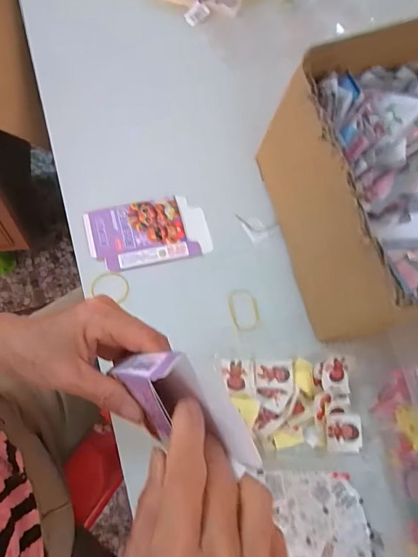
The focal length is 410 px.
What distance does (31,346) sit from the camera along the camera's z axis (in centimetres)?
25.2

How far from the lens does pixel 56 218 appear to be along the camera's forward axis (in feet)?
4.18

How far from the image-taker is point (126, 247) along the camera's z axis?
49.4 centimetres

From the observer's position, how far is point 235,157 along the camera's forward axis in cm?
79.2

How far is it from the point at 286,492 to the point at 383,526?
0.318 feet

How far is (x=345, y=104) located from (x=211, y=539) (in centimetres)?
39.8

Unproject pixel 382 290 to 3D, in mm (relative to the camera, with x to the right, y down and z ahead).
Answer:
(127, 11, 362)

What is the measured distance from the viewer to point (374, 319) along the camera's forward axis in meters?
0.38

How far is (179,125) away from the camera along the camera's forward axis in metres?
0.78

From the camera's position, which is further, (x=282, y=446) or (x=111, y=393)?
(x=282, y=446)

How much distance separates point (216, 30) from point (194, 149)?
20.5 centimetres

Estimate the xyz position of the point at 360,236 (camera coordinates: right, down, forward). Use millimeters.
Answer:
(114, -32, 372)

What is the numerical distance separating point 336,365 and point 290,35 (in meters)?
0.48

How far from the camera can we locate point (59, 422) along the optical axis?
53.1cm

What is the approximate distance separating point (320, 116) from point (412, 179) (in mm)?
128

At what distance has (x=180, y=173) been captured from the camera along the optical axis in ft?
2.69

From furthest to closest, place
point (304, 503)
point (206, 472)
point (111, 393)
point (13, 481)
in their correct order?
1. point (304, 503)
2. point (13, 481)
3. point (111, 393)
4. point (206, 472)

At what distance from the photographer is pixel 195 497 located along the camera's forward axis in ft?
0.61

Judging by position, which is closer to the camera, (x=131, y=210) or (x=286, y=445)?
(x=286, y=445)

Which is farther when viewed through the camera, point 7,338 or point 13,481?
point 13,481

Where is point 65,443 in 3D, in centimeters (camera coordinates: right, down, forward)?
(-20.5, 23.2, 53.1)

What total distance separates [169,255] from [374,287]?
0.754ft

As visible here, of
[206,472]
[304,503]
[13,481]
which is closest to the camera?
[206,472]
